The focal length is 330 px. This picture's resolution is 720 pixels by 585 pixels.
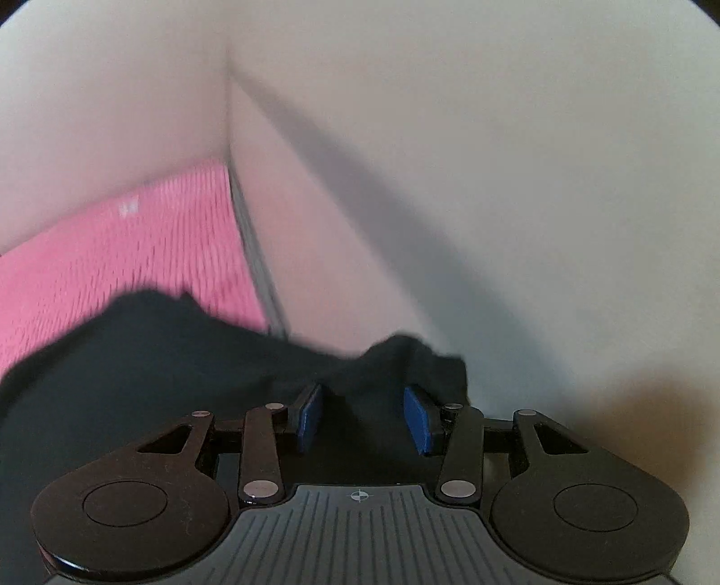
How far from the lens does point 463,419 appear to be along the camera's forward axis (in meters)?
0.086

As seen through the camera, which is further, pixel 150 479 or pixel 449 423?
pixel 449 423

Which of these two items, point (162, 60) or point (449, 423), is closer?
point (449, 423)

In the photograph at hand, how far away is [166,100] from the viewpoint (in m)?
0.688

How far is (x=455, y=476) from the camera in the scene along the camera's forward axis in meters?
0.061

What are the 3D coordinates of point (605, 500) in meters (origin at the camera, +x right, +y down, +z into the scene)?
(0.049, 0.037, 0.044)

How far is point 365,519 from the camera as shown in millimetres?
51

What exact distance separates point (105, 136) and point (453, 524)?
3.710 ft

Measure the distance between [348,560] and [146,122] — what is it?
107.6 centimetres

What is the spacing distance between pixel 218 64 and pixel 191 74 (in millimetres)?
80

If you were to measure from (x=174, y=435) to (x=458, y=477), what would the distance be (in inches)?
2.70

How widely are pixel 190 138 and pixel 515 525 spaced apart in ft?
3.534

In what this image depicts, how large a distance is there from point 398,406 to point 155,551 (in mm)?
105

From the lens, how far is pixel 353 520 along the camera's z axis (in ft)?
0.165

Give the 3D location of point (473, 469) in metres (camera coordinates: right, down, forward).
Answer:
(0.025, 0.034, 0.062)

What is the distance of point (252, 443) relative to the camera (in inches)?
2.85

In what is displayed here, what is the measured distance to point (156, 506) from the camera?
4.5 cm

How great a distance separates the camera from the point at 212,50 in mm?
625

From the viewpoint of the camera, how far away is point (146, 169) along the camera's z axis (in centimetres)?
82.1

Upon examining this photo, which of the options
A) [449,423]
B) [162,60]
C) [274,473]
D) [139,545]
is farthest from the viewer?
[162,60]

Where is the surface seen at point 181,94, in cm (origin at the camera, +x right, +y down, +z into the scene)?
(-49.3, -60.3, 69.3)

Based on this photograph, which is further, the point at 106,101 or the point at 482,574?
the point at 106,101

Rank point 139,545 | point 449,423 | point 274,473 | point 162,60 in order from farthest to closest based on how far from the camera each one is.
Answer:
point 162,60, point 449,423, point 274,473, point 139,545
